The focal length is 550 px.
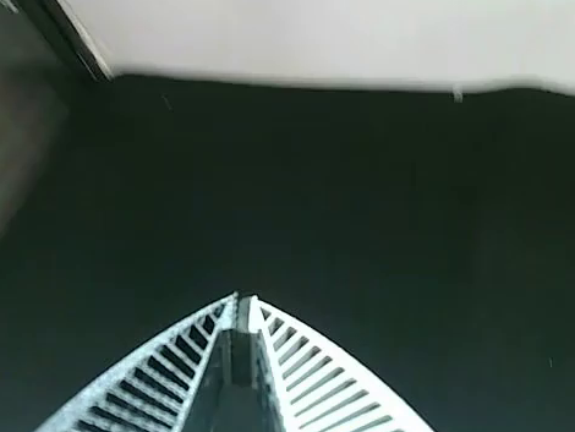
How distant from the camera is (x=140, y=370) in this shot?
4.11 inches

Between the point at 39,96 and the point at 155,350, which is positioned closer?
the point at 155,350

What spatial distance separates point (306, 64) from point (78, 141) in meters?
0.240

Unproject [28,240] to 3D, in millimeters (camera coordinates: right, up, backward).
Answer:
(-223, -21, -478)

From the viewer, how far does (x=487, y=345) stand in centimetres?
31.7

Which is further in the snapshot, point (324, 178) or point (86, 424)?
point (324, 178)

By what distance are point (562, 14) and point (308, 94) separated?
0.668 feet

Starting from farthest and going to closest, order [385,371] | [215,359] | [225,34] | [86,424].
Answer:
1. [225,34]
2. [385,371]
3. [215,359]
4. [86,424]

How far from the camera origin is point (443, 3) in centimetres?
36.1

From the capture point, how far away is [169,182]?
47.0cm

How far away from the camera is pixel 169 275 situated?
1.358ft

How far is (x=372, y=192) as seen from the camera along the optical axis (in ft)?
1.325

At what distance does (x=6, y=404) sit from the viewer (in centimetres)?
38.6

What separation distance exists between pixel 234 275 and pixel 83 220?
160 millimetres

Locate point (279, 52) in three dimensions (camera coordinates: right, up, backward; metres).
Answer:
(-0.006, 0.130, -0.444)

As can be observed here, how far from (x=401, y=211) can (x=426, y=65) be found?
0.365ft

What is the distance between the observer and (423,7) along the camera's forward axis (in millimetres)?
369

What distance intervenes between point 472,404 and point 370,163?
19.0 centimetres

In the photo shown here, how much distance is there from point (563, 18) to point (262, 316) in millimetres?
313

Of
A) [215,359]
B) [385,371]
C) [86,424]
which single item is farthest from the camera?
[385,371]

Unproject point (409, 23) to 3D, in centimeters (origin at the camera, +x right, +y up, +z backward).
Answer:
(8.3, 13.1, -38.3)

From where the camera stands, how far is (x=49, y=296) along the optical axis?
1.424ft

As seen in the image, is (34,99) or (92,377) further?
(34,99)
